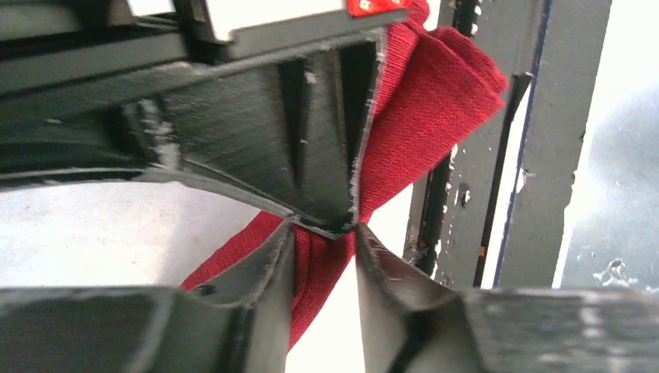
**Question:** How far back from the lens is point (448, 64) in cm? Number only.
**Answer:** 11.0

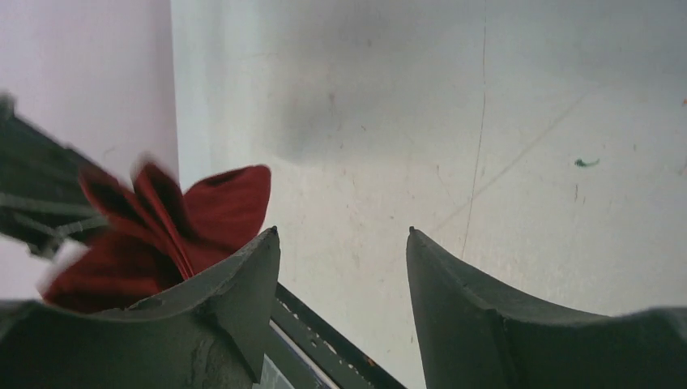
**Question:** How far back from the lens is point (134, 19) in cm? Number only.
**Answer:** 69.7

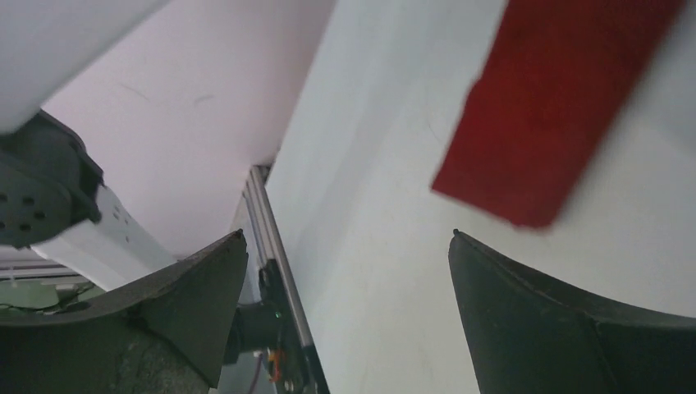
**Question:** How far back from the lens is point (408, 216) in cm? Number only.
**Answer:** 31.4

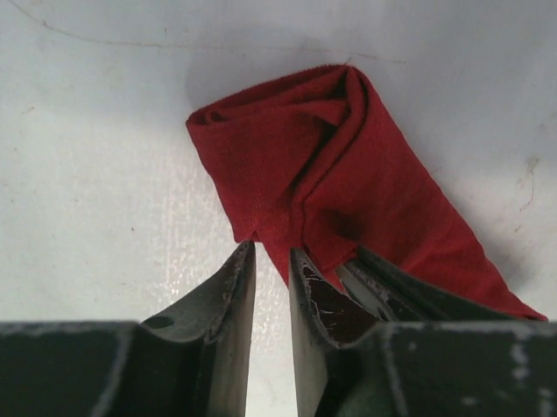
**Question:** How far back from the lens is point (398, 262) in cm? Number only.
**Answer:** 19.6

